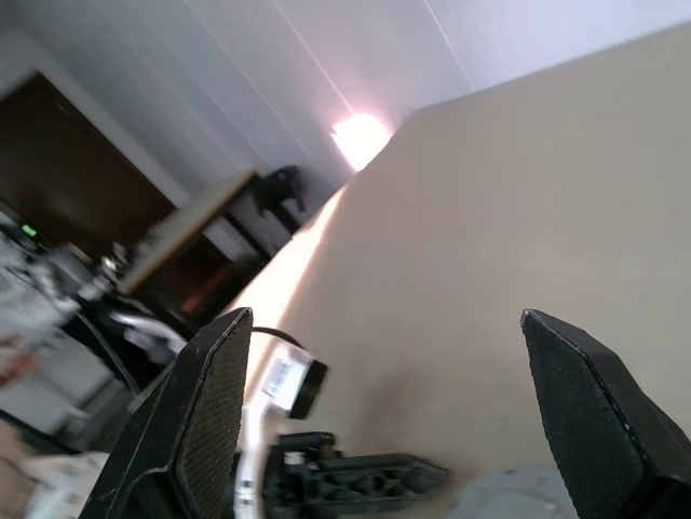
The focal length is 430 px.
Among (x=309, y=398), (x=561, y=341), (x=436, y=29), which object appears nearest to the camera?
(x=561, y=341)

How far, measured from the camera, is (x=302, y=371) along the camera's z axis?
0.267 m

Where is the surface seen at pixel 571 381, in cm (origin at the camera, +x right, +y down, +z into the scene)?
(4.5, 2.4, 8.2)

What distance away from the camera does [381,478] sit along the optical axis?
0.226 meters

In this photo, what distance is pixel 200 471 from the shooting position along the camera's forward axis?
68mm

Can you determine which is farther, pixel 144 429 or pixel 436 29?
pixel 436 29

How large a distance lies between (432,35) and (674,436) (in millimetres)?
885

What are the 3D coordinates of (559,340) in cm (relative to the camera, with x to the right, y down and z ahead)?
(4.5, 1.7, 8.7)

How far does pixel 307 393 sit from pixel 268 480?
0.181 feet

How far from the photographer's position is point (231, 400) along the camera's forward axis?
8.4 centimetres

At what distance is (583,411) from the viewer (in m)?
0.077

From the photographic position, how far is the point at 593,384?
75 mm

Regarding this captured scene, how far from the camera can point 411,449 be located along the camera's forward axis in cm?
28.8

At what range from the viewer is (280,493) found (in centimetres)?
23.3

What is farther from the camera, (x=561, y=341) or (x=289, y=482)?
(x=289, y=482)

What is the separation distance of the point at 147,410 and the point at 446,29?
0.872 metres

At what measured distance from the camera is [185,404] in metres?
0.068

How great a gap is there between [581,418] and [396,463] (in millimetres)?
170

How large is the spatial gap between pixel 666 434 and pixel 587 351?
1.8 centimetres

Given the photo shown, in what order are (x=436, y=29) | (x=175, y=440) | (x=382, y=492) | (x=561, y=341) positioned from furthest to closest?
(x=436, y=29) → (x=382, y=492) → (x=561, y=341) → (x=175, y=440)

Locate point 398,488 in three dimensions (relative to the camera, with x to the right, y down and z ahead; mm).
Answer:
(31, 122, 224)

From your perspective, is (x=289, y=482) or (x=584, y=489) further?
(x=289, y=482)
